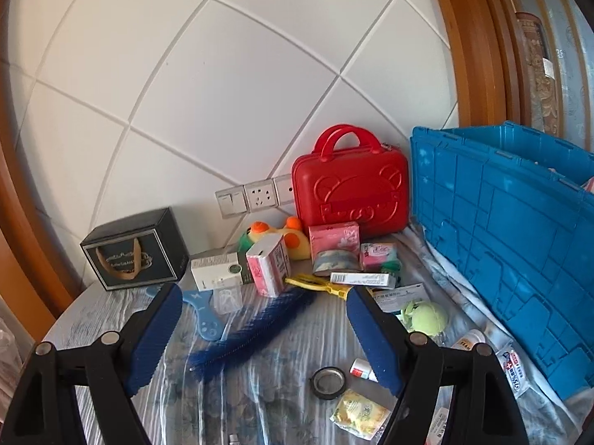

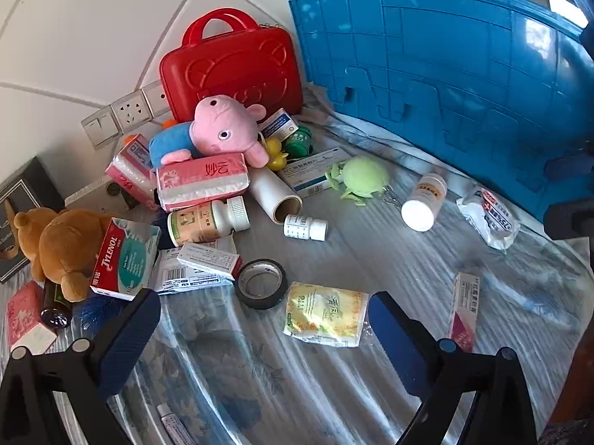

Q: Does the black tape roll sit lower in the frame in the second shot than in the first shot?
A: no
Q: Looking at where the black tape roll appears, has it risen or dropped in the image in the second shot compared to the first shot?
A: risen
